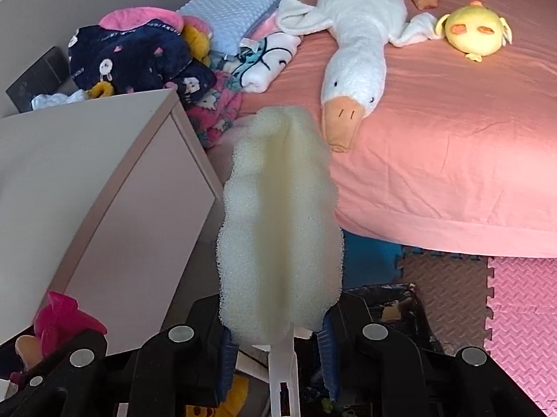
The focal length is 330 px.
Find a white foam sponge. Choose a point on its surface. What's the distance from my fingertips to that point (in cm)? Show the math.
Where the fingertips would meet: pixel (281, 280), depth ≈ 12.9 cm
White foam sponge: pixel (279, 219), depth ≈ 9.4 cm
Ahead = object depth - fingertip depth = 9.4 - 12.9 = -3.5 cm
Right of the fingertips ≈ -0.1 cm
Down from the fingertips ≈ -2.8 cm
Distance = √(ahead² + right² + down²) = √((-3.5)² + (-0.1)² + (-2.8)²) = 4.5 cm
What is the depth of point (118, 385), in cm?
6.4
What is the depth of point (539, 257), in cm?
74.4
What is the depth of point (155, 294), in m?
0.335
